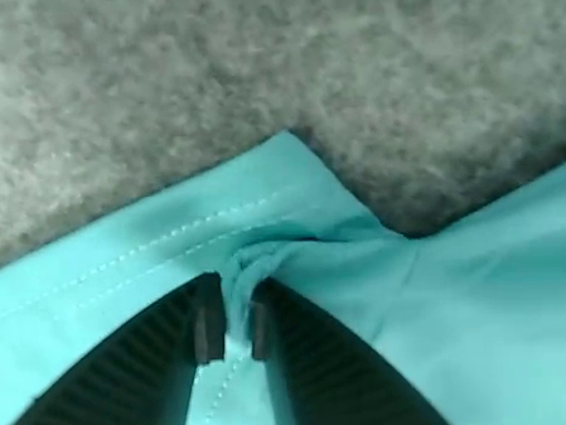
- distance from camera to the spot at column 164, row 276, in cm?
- 13.0 centimeters, roughly.
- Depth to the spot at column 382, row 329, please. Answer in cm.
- Close to 13.7 centimeters.
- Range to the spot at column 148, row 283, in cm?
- 13.1 centimeters from the camera.
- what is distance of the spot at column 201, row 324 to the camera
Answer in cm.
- The depth is 11.6 centimeters.
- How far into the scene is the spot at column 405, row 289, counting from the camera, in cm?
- Close to 13.1 centimeters.
